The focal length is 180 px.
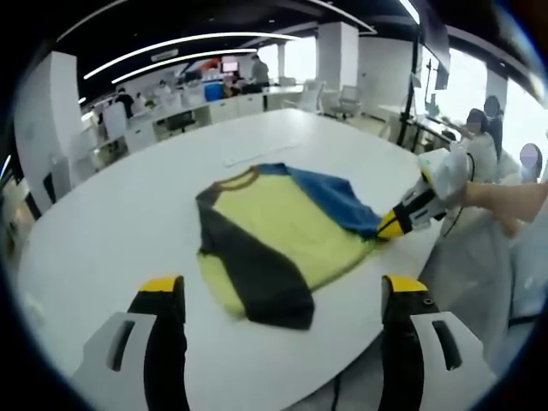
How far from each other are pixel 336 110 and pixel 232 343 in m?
3.870

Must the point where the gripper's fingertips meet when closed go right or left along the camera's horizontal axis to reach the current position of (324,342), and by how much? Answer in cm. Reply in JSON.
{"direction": "right", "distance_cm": 6.0}

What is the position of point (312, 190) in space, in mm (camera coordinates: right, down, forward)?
(74, -27, 427)

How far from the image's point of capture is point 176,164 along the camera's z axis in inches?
23.36

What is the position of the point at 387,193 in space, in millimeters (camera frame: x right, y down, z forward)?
(290, -24, 439)

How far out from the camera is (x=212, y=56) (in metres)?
5.159

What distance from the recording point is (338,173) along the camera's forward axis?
0.513m

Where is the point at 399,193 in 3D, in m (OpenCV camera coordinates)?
(0.331, -0.023, 0.435)

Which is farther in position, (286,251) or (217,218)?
(217,218)

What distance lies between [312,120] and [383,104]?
4362 mm

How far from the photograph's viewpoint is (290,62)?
5.216m

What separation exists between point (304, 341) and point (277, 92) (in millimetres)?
3003

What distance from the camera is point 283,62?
17.804 feet

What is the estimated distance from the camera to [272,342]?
0.622ft

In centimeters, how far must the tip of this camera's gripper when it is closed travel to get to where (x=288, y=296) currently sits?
13.6

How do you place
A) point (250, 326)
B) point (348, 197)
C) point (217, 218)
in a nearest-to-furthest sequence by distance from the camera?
point (250, 326) < point (217, 218) < point (348, 197)

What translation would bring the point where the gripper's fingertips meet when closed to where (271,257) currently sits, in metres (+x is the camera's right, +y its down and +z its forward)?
(-0.014, 0.042, 0.170)

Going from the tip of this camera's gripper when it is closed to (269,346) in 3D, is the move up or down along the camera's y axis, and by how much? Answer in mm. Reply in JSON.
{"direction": "down", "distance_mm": 141}

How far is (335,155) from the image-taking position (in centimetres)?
60.9

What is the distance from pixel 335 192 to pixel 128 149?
237.3 cm

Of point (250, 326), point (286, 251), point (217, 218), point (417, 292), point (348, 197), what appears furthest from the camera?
point (348, 197)

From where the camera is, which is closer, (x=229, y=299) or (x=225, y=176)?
(x=229, y=299)

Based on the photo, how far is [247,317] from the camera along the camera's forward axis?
0.716ft

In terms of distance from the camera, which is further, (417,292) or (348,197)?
(348,197)

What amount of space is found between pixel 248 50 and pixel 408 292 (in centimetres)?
862.5

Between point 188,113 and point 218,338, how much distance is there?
340.4cm

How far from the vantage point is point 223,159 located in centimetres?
59.6
